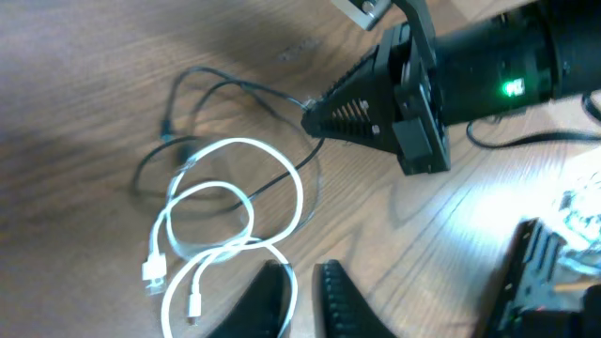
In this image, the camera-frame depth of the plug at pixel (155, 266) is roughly 9.8 inches.
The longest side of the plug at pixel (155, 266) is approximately 1.2 inches.
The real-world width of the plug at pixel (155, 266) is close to 0.7 inches.
